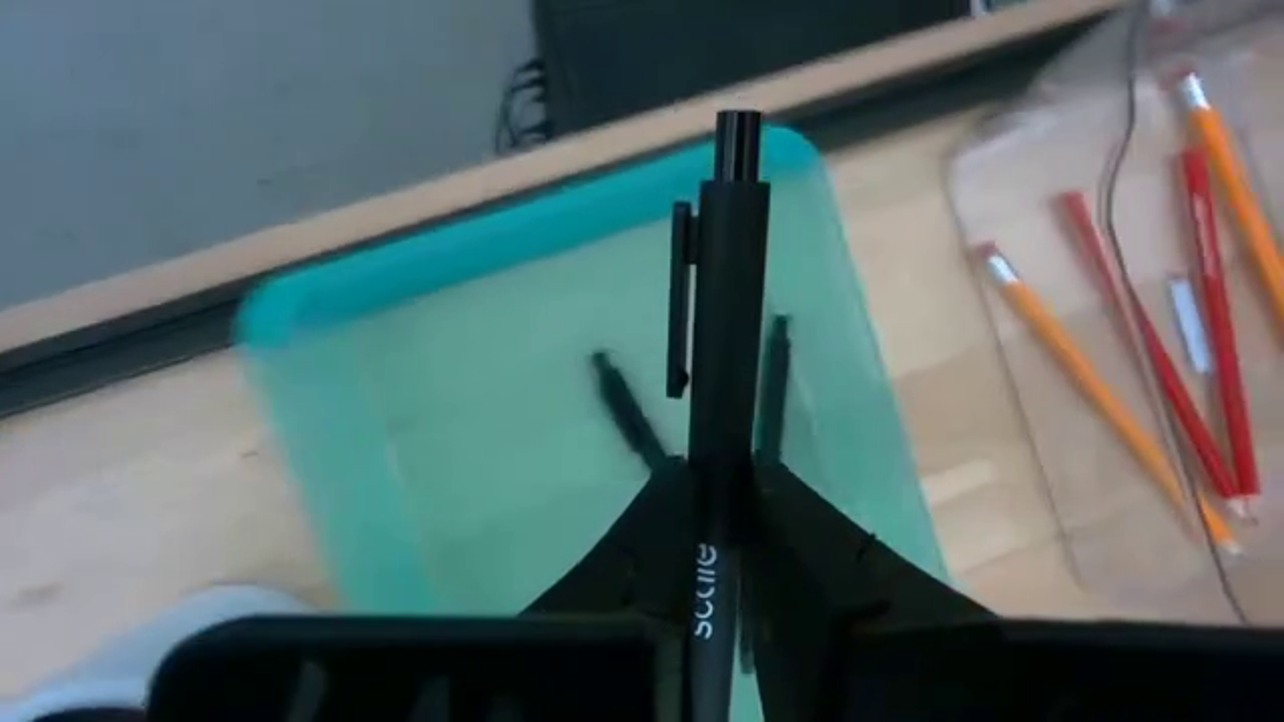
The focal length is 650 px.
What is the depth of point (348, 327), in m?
0.26
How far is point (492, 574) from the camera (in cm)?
26.9
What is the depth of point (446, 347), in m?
0.26
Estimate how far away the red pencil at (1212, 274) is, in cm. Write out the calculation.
Real size ≈ 16.5 cm
Opposite edges: (1191, 149), (1250, 497)
Size in the image = sqrt((1250 - 1191)^2 + (497 - 149)^2) = 353 px
Depth = focal length * real size / size in the image = 650 * 16.5 / 353 = 30.4 cm
